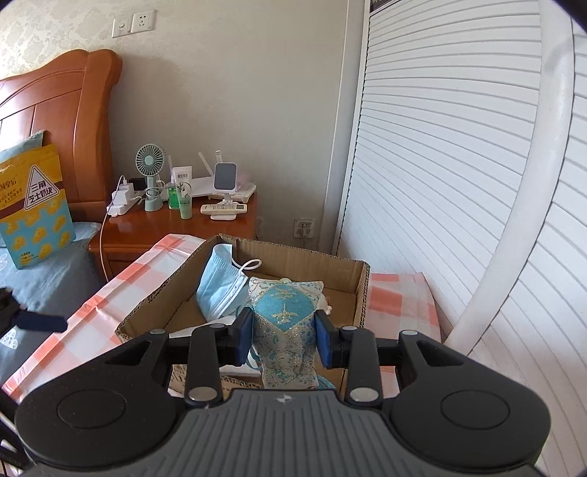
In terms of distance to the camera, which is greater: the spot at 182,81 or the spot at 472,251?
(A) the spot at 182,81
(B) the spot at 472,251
A

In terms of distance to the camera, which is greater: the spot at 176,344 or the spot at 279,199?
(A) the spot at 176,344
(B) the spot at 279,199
B

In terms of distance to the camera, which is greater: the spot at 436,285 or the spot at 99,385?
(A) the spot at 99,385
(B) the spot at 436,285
B

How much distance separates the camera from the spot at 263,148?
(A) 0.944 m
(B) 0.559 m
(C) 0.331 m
A

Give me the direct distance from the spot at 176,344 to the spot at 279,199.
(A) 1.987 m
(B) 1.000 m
B

